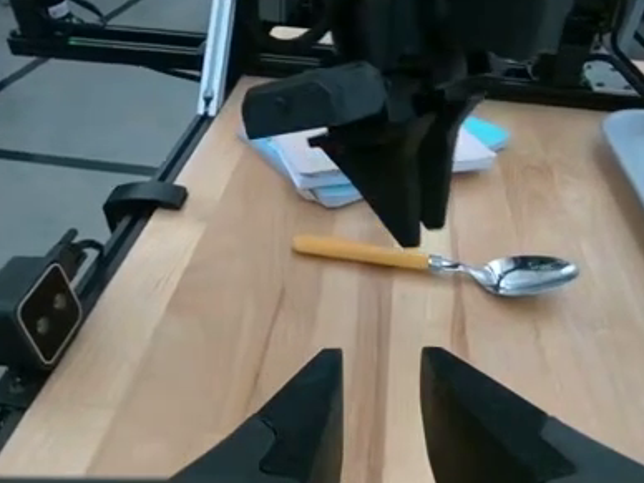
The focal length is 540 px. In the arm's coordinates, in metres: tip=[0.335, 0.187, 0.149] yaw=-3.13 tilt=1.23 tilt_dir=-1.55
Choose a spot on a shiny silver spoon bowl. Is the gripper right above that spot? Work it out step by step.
Shiny silver spoon bowl: at (522, 274)
Spot straight below the gripper: below the picture
Gap right in the picture ~ 0.113 m
Gap up in the picture ~ 0.196 m
Picture right, in the arm's axes = (cos(yaw), sin(yaw)) = (cos(-3.13), sin(-3.13)) = (-1.000, -0.012)
Picture up, in the arm's axes = (-sin(yaw), cos(yaw)) = (0.012, -1.000)
Move = gap right * picture right + gap up * picture up = 0.113 * (-1.000, -0.012) + 0.196 * (0.012, -1.000) = (-0.111, -0.197) m
New position = tip + move = (0.335, 0.187) + (-0.111, -0.197) = (0.224, -0.010) m
Distance to move = sqrt((-0.111)**2 + (-0.197)**2) = 0.226 m
Lined up (within 0.02 m)? 0.226 >= 0.02, so no
